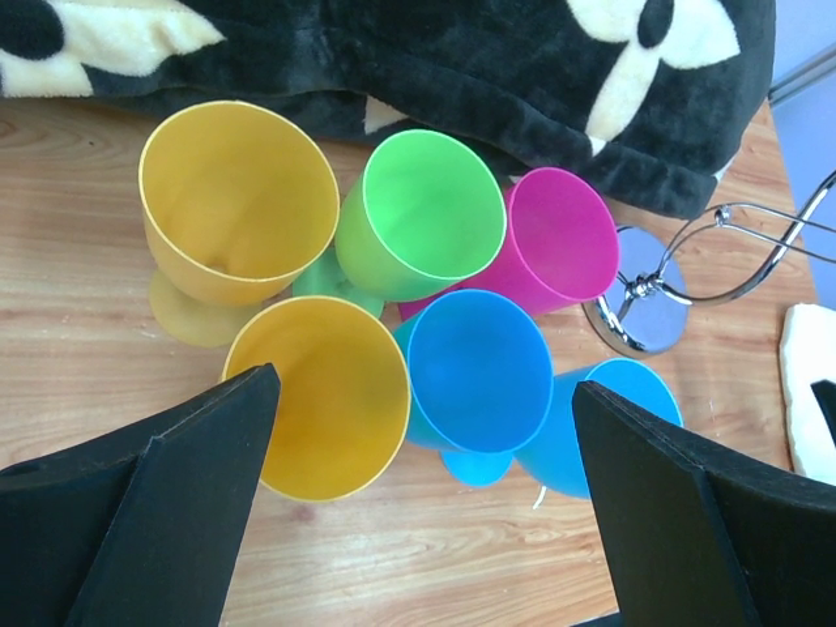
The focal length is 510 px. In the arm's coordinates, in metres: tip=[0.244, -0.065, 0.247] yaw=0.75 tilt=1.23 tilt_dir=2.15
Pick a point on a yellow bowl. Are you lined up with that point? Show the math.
Yellow bowl: pixel (344, 401)
Spot straight below the gripper: (301, 426)
Error right in the image ≈ 0.015 m
Error up in the image ≈ 0.012 m
Image right, in the arm's axes = (cos(yaw), sin(yaw)) = (cos(0.75), sin(0.75)) = (0.732, 0.682)
Image up, in the arm's axes = (-sin(yaw), cos(yaw)) = (-0.682, 0.732)
Move = error right · image right + error up · image up = 0.015 · (0.732, 0.682) + 0.012 · (-0.682, 0.732) = (0.003, 0.019) m
New position = tip + move = (0.244, -0.065) + (0.003, 0.019) = (0.247, -0.046) m
Length of the move = √(0.003² + 0.019²) = 0.019 m
Lined up (within 0.02 m)? 0.019 < 0.02, so yes
